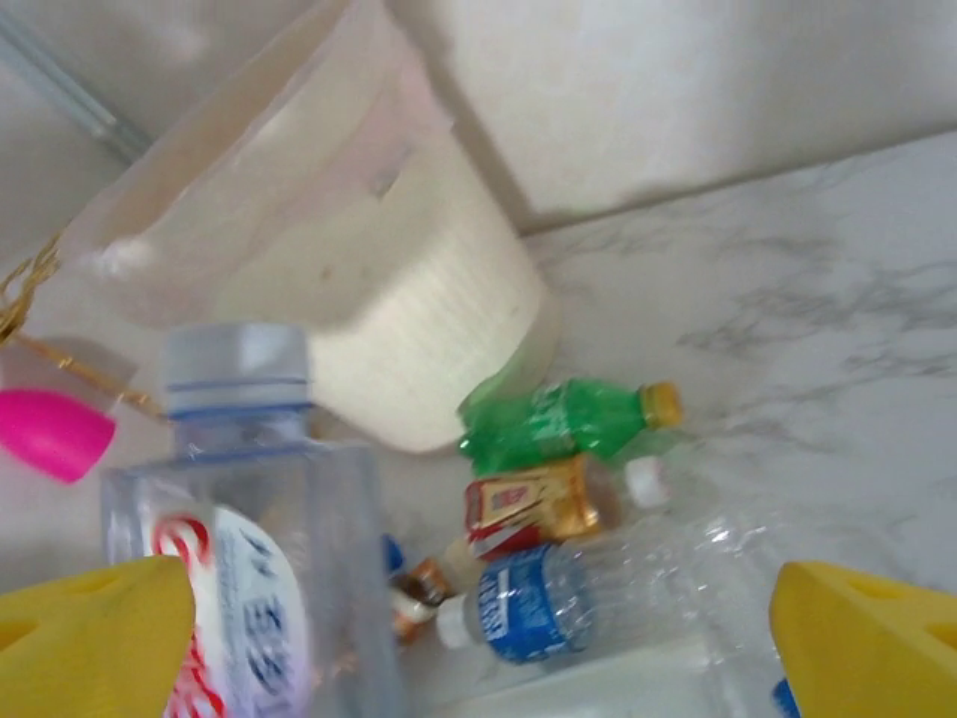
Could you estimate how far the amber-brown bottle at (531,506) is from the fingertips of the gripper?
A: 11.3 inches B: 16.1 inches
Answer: A
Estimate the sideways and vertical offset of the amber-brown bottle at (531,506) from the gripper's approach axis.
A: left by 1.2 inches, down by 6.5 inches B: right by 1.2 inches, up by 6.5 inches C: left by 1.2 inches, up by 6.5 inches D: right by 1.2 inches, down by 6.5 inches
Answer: D
